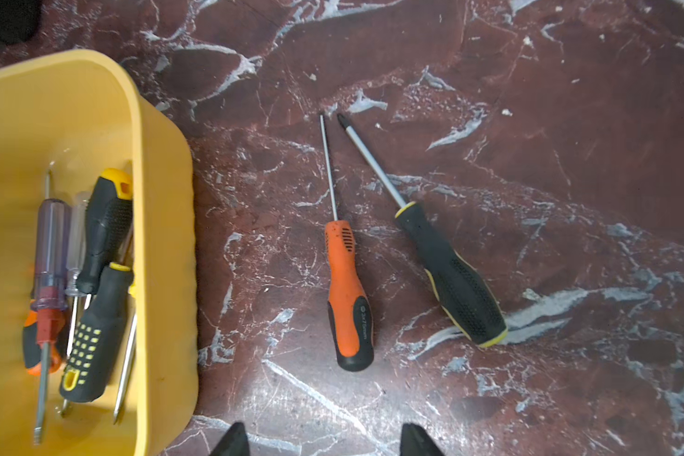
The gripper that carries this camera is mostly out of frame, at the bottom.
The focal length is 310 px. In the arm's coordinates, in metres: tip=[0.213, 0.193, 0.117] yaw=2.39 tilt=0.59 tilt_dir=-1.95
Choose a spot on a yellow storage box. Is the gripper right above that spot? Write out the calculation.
Yellow storage box: pixel (59, 108)
Where the gripper would land: (359, 371)
Offset right in the image ≈ -0.211 m
Offset up in the image ≈ 0.161 m
Image right, in the arm's axes = (cos(yaw), sin(yaw)) = (cos(2.39), sin(2.39)) = (-0.731, 0.683)
Image up, in the arm's axes = (-sin(yaw), cos(yaw)) = (-0.683, -0.731)
Move = offset right * image right + offset up * image up = -0.211 * (-0.731, 0.683) + 0.161 * (-0.683, -0.731) = (0.044, -0.262) m
Target = tip + move = (0.213, 0.193) + (0.044, -0.262) = (0.257, -0.069) m
Length of the move = sqrt(0.044^2 + (-0.262)^2) = 0.266 m
Lined up (within 0.02 m)? 0.266 >= 0.02, so no
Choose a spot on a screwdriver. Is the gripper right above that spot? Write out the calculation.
Screwdriver: pixel (464, 295)
Where the gripper would land: (359, 371)
Offset right in the image ≈ 0.056 m
Offset up in the image ≈ 0.041 m
Image right, in the arm's axes = (cos(yaw), sin(yaw)) = (cos(2.39), sin(2.39)) = (-0.731, 0.683)
Image up, in the arm's axes = (-sin(yaw), cos(yaw)) = (-0.683, -0.731)
Move = offset right * image right + offset up * image up = 0.056 * (-0.731, 0.683) + 0.041 * (-0.683, -0.731) = (-0.069, 0.008) m
Target = tip + move = (0.213, 0.193) + (-0.069, 0.008) = (0.144, 0.201) m
Length of the move = sqrt((-0.069)^2 + 0.008^2) = 0.069 m
Lined up (within 0.02 m)? 0.069 >= 0.02, so no
